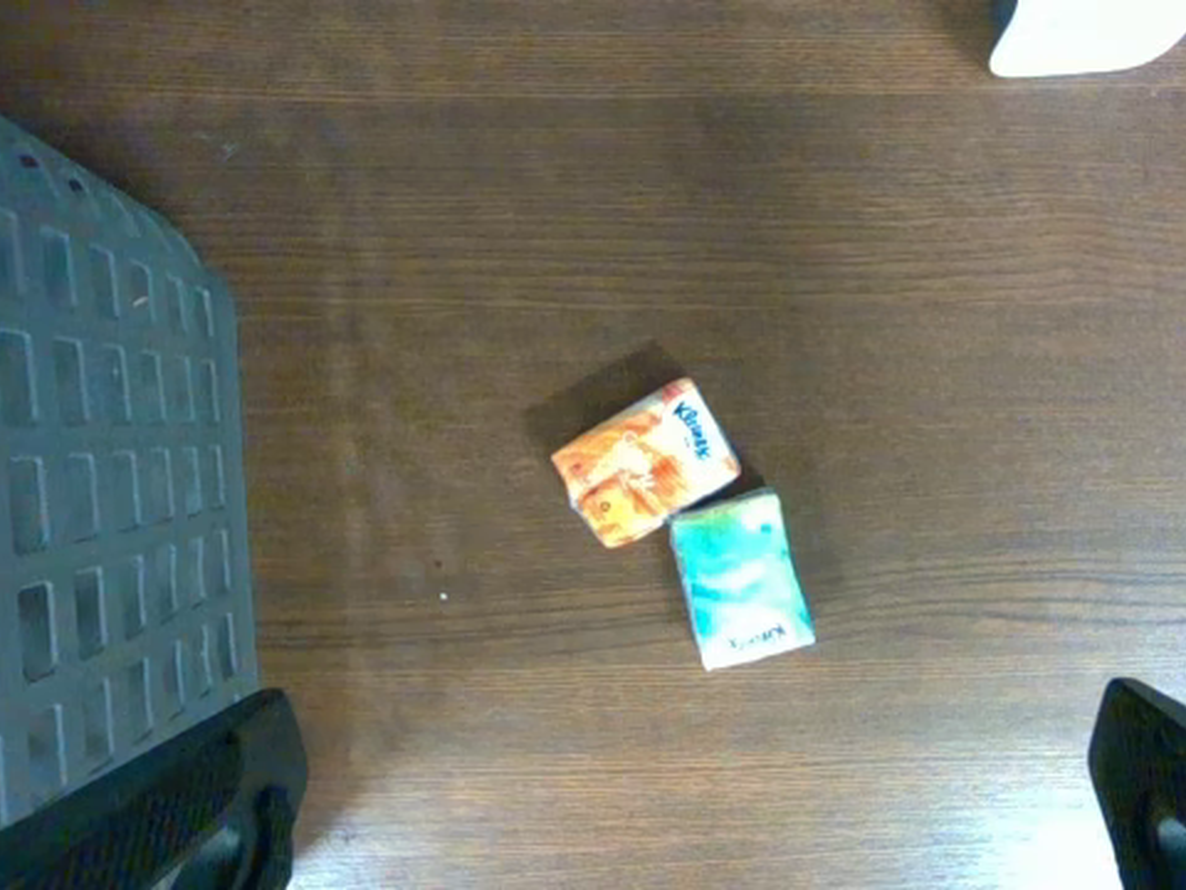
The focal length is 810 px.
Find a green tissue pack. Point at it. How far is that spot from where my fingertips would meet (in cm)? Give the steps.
Where the fingertips would meet: pixel (696, 731), depth ≈ 9.5 cm
Green tissue pack: pixel (740, 582), depth ≈ 37.1 cm
Ahead = object depth - fingertip depth = 37.1 - 9.5 = 27.6 cm
Right of the fingertips ≈ 1.7 cm
Down from the fingertips ≈ 2.9 cm
Total distance = sqrt(ahead^2 + right^2 + down^2) = sqrt(27.6^2 + 1.7^2 + 2.9^2) = 27.8 cm
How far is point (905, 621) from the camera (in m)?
0.407
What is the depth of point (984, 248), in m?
0.403
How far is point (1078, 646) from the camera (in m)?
0.411
